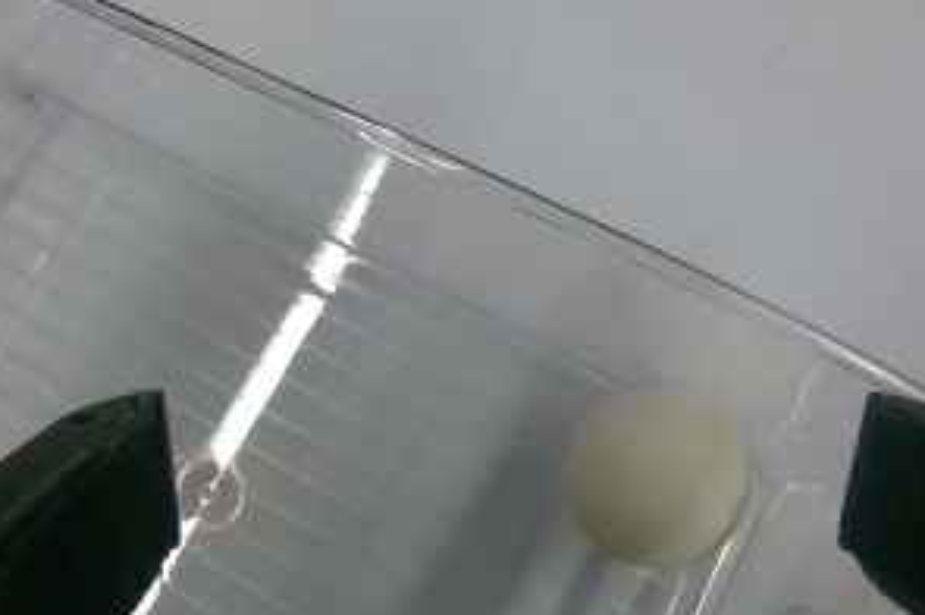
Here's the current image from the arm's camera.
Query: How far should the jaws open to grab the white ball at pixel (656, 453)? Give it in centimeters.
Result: Roughly 4.6 centimeters.
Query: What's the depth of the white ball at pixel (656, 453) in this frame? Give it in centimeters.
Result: Depth: 17.8 centimeters.
